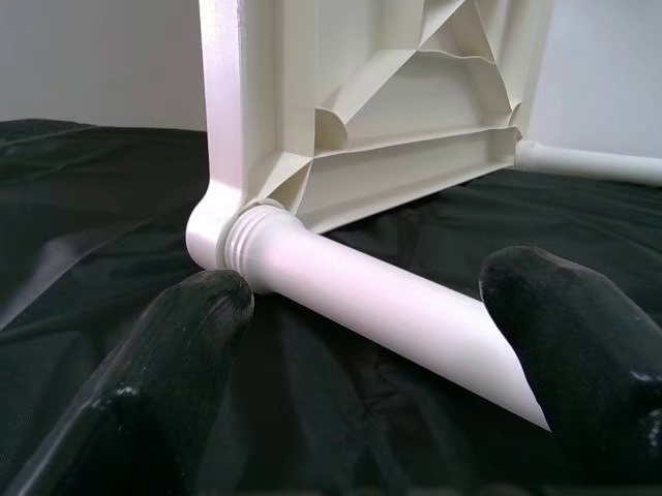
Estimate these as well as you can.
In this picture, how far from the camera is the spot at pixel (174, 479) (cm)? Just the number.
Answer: 6.4
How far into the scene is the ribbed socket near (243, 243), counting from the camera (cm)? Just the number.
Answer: 21.7
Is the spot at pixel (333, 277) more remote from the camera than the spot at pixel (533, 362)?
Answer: yes
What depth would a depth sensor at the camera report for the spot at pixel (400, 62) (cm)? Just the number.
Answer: 31.1
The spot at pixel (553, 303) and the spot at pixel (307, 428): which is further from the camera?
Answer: spot at pixel (307, 428)
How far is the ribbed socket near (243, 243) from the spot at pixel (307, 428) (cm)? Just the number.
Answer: 10.1
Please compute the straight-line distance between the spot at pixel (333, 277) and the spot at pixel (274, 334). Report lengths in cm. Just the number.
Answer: 4.3
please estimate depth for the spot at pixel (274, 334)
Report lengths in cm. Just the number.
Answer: 20.1
